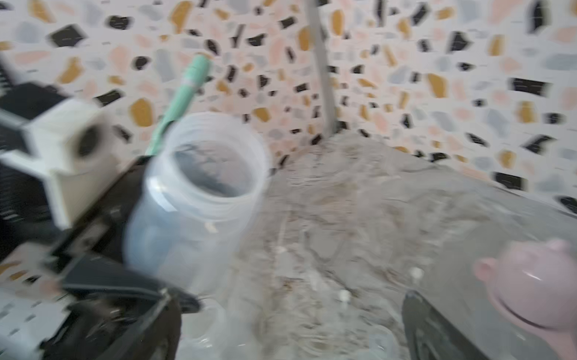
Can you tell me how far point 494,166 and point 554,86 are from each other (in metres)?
0.184

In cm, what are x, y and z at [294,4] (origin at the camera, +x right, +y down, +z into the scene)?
(1.8, -48.0, 69.7)

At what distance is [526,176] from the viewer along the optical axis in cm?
48.8

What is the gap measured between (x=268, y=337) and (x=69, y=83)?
62.7cm

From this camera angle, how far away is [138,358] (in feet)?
0.241

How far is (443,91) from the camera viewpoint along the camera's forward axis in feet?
1.750

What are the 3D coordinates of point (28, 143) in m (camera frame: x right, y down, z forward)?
(-0.131, -0.018, 0.126)

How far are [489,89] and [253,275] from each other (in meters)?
0.584

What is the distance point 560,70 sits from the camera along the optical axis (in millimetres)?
370

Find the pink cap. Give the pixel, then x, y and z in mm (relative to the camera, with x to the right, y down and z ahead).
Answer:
[535,286], at (227, 90, 228)

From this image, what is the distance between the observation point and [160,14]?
0.561 metres

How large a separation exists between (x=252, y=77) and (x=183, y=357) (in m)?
0.636

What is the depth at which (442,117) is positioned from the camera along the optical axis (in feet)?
1.866

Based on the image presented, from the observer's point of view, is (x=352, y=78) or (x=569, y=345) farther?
(x=352, y=78)

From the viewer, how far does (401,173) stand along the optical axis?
0.629 metres

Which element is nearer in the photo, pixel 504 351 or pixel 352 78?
pixel 504 351

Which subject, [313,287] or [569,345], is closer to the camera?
[569,345]

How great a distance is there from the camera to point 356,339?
1.290 feet
